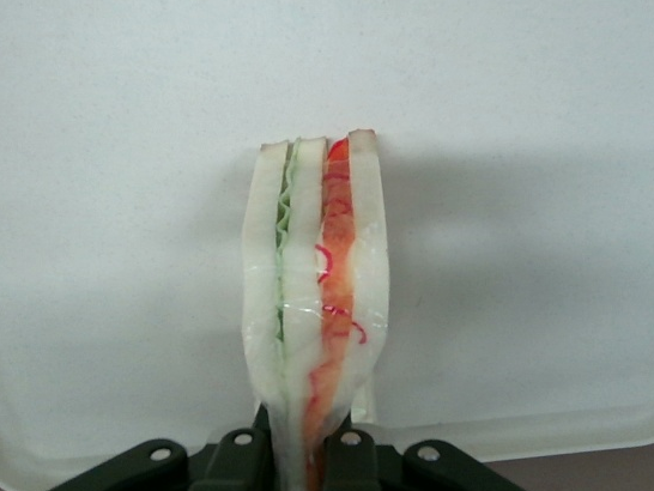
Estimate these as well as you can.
(1) how far apart the surface at (482, 356) and the tray at (558, 200)
Solution: roughly 0.085 m
(2) Tell me the distance between the camera and the surface at (482, 356).
Solution: roughly 0.232 m
(3) Taking depth into account, what's the distance between the surface at (34, 149) and the sandwich at (315, 307)?
Solution: roughly 0.148 m
(4) Along the viewing direction, how far away is the tray at (558, 200)?
Solution: roughly 0.207 m
(5) From the camera's point of view, how much farther is the surface at (313, 170) than the sandwich at (315, 307)?
Solution: roughly 0.043 m
(6) Measure the surface at (595, 247) to the surface at (131, 179), straight line.
Solution: roughly 0.215 m
